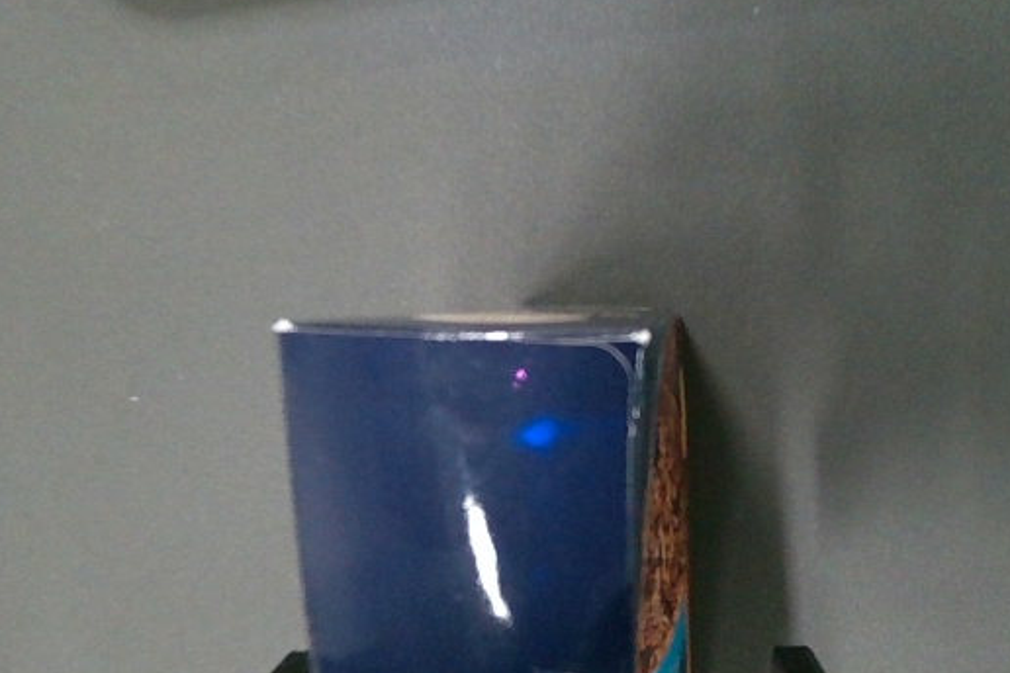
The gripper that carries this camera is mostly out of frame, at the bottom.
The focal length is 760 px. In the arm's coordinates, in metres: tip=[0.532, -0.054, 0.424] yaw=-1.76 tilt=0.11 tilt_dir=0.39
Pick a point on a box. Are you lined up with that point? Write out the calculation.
Box: pixel (482, 591)
Where the gripper would land: (544, 648)
Gap right in the picture ≈ -0.002 m
Gap up in the picture ≈ 0.029 m
Picture right, in the arm's axes = (cos(yaw), sin(yaw)) = (cos(-1.76), sin(-1.76)) = (-0.188, -0.982)
Picture up, in the arm's axes = (-sin(yaw), cos(yaw)) = (0.982, -0.188)
Move = gap right * picture right + gap up * picture up = -0.002 * (-0.188, -0.982) + 0.029 * (0.982, -0.188) = (0.029, -0.003) m
Target = tip + move = (0.532, -0.054) + (0.029, -0.003) = (0.561, -0.057) m
Distance to move = sqrt(0.029^2 + (-0.003)^2) = 0.029 m
Lined up (within 0.02 m)? 0.029 >= 0.02, so no
